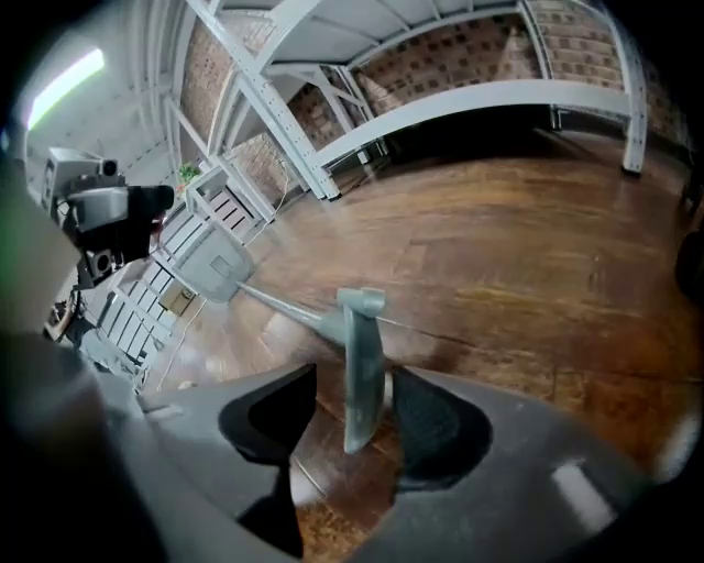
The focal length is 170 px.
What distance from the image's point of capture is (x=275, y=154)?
132.2cm

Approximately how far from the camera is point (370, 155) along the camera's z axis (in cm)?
96.4

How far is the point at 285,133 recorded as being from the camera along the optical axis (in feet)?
1.792

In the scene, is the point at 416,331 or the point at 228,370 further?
the point at 228,370

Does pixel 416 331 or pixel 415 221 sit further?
pixel 415 221

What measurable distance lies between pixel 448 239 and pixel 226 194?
2797 mm

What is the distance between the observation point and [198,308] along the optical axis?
2.634ft

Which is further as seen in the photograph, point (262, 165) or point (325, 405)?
point (262, 165)

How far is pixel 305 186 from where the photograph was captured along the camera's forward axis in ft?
4.764

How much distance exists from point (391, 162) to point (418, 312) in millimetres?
818

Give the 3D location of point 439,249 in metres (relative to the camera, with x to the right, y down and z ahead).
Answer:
(0.112, -0.043, 0.198)

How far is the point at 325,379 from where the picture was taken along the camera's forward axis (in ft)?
0.521

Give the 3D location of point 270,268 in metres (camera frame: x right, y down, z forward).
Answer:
(-0.257, -0.042, 0.488)

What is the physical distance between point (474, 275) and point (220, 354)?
498 millimetres

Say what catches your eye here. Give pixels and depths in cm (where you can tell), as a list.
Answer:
- grey grip (361, 364)
- pan (209, 264): 44.8 cm

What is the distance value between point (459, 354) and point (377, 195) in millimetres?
446

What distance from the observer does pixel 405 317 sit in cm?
16.1

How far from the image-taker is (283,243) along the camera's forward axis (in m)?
0.600
